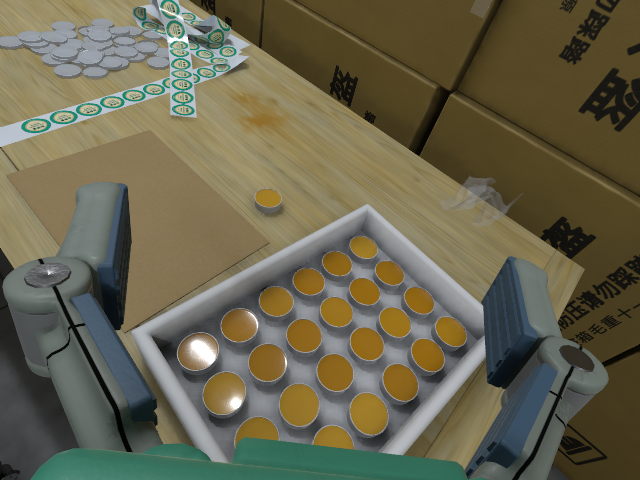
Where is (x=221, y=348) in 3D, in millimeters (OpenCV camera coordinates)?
(-132, 145, 486)

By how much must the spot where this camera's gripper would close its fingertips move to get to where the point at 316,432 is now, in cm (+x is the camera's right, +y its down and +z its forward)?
(-0.5, 23.2, 31.7)

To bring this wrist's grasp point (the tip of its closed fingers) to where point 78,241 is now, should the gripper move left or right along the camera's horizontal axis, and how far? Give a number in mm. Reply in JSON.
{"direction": "left", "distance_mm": 58}

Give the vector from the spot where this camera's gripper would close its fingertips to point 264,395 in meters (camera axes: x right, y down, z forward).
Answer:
(-0.071, 0.193, 0.332)

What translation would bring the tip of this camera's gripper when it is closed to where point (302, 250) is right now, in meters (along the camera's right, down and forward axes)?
(-0.028, 0.013, 0.435)

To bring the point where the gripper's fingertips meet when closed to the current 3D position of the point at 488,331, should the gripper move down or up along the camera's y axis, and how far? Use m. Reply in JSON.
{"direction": "down", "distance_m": 0.027}

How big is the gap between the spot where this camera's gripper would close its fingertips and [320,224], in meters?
0.562

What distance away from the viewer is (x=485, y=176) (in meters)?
0.907

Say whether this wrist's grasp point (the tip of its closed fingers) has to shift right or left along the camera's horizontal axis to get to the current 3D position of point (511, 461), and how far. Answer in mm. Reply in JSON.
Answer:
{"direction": "right", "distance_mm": 34}

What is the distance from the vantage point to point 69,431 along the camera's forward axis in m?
1.026

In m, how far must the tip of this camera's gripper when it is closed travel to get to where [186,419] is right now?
0.343

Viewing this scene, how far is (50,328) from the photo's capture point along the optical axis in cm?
7.2

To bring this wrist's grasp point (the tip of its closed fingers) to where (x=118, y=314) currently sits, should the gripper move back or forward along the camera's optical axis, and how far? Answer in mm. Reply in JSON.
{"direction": "back", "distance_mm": 36}

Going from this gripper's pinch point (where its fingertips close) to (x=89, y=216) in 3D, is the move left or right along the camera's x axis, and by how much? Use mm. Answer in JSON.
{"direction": "left", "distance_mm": 61}

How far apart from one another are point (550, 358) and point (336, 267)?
1.656 ft

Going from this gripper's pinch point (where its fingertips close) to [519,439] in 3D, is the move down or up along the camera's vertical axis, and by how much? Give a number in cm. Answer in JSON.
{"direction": "down", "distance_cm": 3.4}

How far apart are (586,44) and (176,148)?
0.812m

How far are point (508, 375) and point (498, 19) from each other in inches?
34.55

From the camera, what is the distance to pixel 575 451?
1131 millimetres

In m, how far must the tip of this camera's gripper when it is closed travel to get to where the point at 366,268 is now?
0.503
